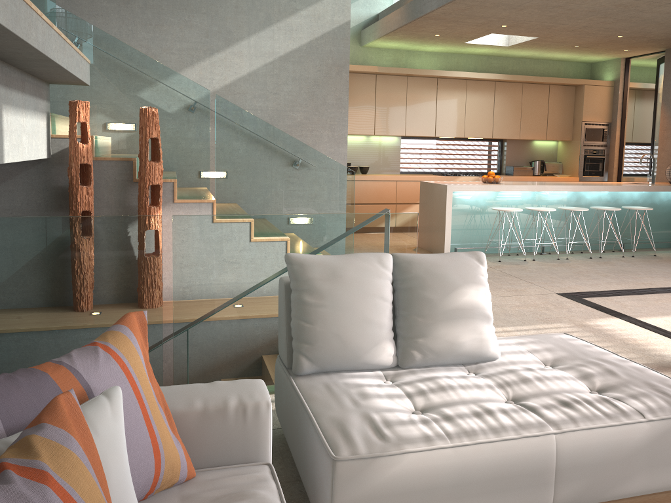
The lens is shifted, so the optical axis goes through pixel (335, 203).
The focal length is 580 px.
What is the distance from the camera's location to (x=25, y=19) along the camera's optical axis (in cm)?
258

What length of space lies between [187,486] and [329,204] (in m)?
3.83

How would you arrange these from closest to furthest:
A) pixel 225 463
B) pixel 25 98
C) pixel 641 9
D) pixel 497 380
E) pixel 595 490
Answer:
pixel 225 463, pixel 595 490, pixel 497 380, pixel 25 98, pixel 641 9

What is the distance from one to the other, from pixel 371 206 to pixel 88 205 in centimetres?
514

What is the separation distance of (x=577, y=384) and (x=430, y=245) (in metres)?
5.17

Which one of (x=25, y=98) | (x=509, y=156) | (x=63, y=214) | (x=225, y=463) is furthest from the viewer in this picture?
(x=509, y=156)

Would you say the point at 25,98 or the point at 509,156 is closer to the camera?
the point at 25,98

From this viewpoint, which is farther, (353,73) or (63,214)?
(353,73)

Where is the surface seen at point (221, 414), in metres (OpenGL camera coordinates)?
(-0.33, -0.62, -1.70)

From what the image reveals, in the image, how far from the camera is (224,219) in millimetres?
2959

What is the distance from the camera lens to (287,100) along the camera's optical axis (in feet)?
21.1

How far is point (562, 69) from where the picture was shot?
10.4m

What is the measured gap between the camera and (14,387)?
1241 mm

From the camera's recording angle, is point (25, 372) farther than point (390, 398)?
No

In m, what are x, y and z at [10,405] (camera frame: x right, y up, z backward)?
(-0.67, -0.42, -1.20)

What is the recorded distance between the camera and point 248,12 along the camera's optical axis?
6.24 metres

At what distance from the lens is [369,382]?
2337 millimetres

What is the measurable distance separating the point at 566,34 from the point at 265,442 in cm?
773

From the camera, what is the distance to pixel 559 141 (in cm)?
1047

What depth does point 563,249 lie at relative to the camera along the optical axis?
25.7 ft

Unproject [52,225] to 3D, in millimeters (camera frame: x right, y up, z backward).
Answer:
(-1342, -108, -2742)

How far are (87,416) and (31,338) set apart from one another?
5.87 ft

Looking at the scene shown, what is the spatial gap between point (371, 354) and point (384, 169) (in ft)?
24.2
